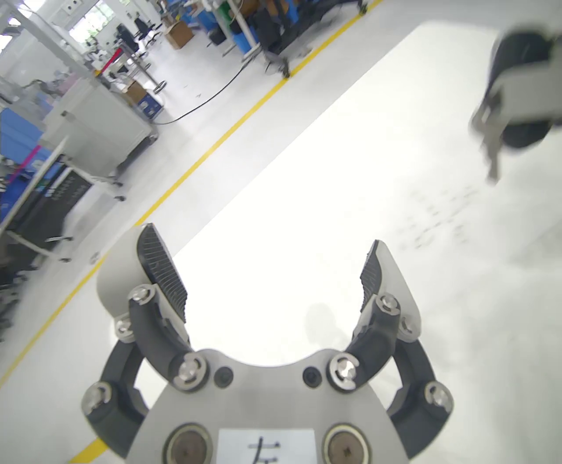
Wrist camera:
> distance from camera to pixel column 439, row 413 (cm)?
Estimated at 6.3 centimeters.
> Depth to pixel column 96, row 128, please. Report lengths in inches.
Pixel column 96, row 128 sits about 91.9 inches away.
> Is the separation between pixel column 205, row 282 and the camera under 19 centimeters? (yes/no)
No
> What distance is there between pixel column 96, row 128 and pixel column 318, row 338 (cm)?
Somewhere around 326.1 centimeters.
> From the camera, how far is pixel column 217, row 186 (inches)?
I'd say 66.7 inches.
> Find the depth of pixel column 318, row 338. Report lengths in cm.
Approximately 27.2 centimeters.
